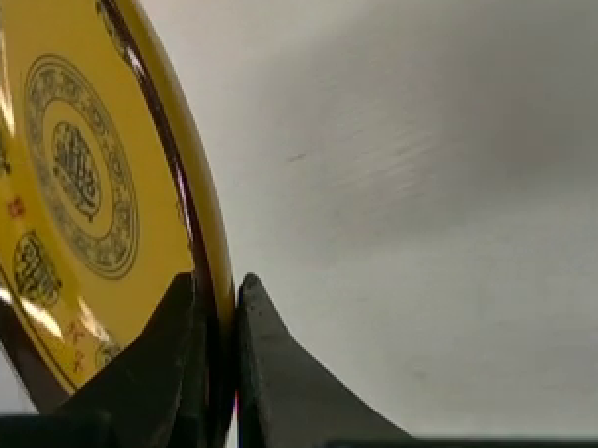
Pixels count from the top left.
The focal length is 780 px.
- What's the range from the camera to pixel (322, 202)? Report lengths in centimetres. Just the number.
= 31.6
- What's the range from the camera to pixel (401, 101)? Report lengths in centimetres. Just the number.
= 28.3
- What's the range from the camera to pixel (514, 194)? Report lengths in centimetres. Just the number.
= 25.9
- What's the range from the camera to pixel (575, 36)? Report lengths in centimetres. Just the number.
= 23.7
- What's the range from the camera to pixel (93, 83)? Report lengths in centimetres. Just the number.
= 16.4
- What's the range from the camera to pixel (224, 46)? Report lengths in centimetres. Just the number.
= 34.3
